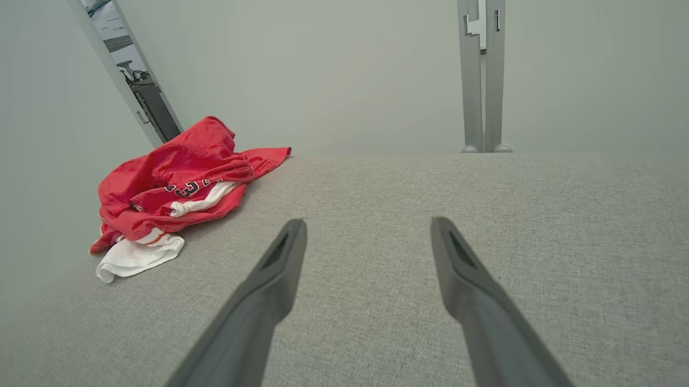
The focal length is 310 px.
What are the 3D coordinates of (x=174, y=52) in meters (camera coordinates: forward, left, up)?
(0.958, 0.509, 0.423)

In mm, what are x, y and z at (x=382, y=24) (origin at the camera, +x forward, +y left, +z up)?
(647, -79, 347)

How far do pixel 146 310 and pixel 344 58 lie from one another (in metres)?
0.626

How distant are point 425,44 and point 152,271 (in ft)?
1.992

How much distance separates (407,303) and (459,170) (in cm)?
20.2

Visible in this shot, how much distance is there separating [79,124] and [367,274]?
862mm

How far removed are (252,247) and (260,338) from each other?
10.82 inches

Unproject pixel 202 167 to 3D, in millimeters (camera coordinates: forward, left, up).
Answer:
(434, 192, 35)

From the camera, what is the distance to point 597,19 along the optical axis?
481mm

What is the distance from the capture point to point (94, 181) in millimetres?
797

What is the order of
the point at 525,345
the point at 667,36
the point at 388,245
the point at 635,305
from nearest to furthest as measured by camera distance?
the point at 525,345
the point at 635,305
the point at 388,245
the point at 667,36

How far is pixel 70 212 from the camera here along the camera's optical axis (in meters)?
0.762

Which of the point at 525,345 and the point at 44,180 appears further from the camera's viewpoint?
the point at 44,180

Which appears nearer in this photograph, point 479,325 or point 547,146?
point 479,325

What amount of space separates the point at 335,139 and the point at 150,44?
2.199 ft

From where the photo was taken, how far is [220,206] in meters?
0.398

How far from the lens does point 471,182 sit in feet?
1.096

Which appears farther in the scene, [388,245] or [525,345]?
[388,245]

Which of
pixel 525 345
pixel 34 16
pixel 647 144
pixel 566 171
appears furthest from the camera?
pixel 34 16

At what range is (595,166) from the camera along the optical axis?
0.313 metres

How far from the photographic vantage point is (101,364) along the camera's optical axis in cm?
26.8

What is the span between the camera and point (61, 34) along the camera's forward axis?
718mm

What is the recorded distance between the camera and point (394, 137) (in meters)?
0.771
